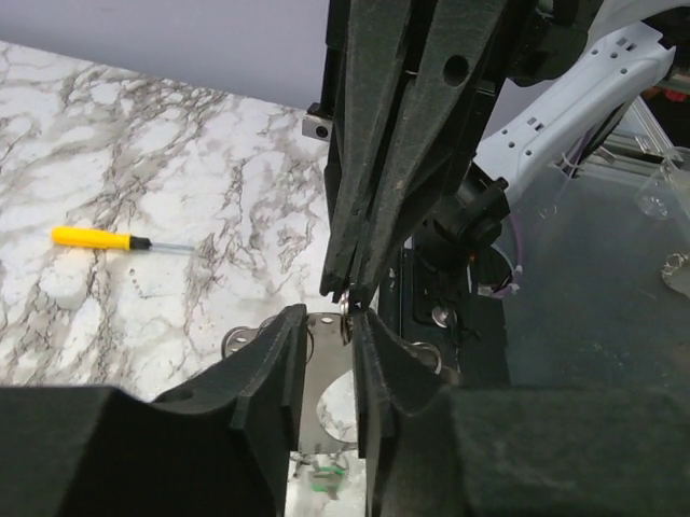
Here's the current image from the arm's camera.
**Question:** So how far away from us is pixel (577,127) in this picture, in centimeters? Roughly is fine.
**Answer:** 41 centimeters

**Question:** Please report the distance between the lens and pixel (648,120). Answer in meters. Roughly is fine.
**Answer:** 0.89 meters

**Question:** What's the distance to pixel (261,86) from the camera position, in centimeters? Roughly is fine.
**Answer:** 70 centimeters

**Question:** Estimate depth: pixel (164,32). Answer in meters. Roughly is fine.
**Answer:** 0.65 meters

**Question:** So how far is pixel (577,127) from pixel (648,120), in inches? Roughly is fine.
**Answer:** 26 inches

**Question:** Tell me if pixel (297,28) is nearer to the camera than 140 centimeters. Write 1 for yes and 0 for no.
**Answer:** 1

